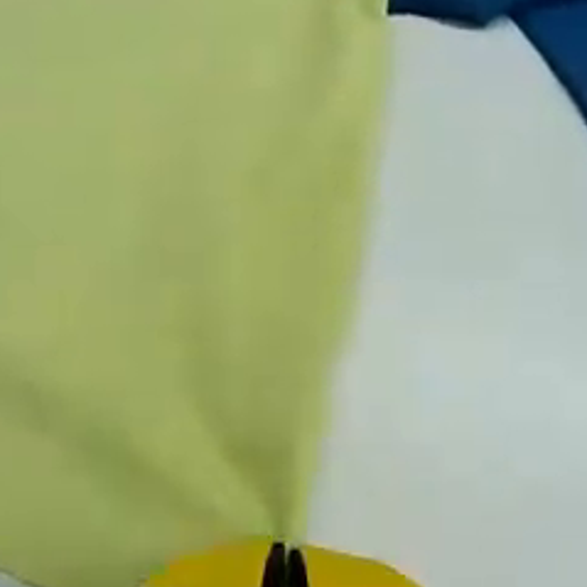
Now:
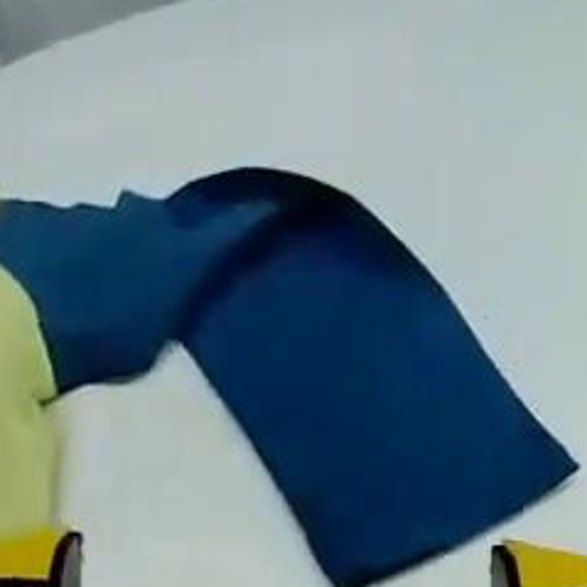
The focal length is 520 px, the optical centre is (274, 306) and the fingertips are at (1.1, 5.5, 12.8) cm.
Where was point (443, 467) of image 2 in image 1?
out of view
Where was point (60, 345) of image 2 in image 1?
out of view
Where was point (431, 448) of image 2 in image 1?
out of view
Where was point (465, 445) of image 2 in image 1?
out of view
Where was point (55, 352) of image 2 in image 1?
out of view
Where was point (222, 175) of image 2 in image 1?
out of view
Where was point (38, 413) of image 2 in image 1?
[378, 15]
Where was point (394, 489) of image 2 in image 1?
out of view
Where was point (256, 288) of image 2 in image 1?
[580, 14]
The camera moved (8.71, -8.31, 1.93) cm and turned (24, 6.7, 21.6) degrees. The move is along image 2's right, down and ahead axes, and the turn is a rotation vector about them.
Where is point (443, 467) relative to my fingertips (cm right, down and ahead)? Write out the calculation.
In image 1: out of view, so can't triangulate
Estimated depth: about 16.1 cm
Right of the camera: about 5.6 cm
Down from the camera: about 5.4 cm
From the fingertips = (right, down, depth) - fingertips = (5.6, 5.4, 16.1) - (1.1, 5.5, 12.8) = (4.5, -0.1, 3.3) cm
Between the fingers? no
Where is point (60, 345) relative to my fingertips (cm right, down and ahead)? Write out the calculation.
In image 1: out of view, so can't triangulate
Estimated depth: about 23.3 cm
Right of the camera: about -10.3 cm
Down from the camera: about 1.8 cm
From the fingertips = (right, down, depth) - fingertips = (-10.3, 1.8, 23.3) - (1.1, 5.5, 12.8) = (-11.4, -3.7, 10.5) cm
Between the fingers? no
